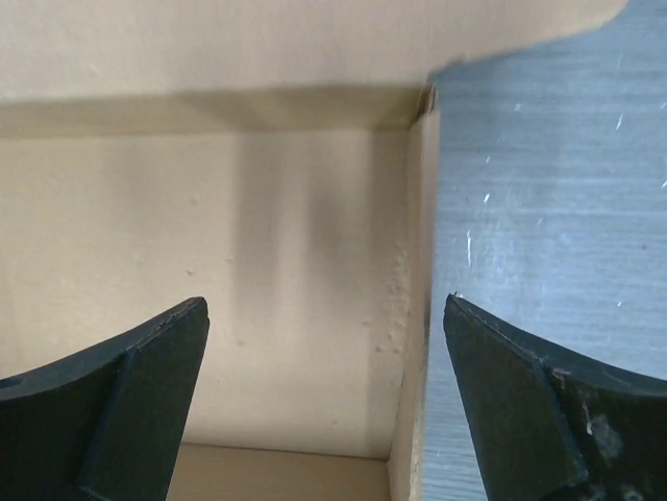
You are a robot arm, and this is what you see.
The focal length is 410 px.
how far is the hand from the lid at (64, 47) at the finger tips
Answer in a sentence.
From the end effector fingertips to the lid at (64, 47) it is 182 mm.
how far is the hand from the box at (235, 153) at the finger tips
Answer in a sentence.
From the end effector fingertips to the box at (235, 153) it is 94 mm.
